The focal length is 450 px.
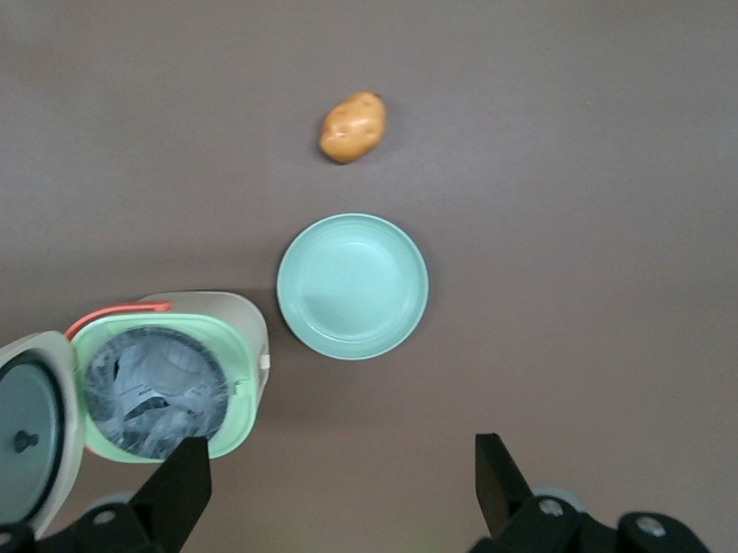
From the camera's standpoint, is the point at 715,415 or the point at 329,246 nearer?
the point at 329,246

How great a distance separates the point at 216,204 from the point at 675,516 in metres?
0.87

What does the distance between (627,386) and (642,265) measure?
0.19 metres

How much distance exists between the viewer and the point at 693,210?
63.8cm

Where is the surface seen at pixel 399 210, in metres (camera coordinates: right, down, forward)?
(0.042, -0.090, 0.612)

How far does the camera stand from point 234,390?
44.8 cm

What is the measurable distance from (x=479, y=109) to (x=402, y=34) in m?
0.14

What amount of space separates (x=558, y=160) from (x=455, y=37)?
214 mm

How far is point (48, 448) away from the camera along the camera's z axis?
0.41 m

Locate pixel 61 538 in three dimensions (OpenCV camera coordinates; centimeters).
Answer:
(-6.4, 5.5, 9.4)

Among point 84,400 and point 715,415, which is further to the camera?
point 715,415

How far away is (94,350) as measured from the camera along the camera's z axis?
1.450 feet

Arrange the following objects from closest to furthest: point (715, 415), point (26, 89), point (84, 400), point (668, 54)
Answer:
point (84, 400), point (26, 89), point (668, 54), point (715, 415)

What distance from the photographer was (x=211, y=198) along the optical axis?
0.59 metres

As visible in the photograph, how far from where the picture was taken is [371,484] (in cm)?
68.0

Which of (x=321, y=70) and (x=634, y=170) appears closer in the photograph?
(x=321, y=70)

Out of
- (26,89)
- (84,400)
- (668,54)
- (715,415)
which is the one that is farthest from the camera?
(715,415)

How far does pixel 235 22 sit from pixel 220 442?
1.632 ft

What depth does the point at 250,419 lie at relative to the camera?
46.5 cm

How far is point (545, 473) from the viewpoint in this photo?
69.6 centimetres

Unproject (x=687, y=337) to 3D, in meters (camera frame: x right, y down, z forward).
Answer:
(0.484, 0.093, 0.672)

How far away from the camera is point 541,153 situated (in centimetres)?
61.0

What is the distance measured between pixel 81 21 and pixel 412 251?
0.50 meters
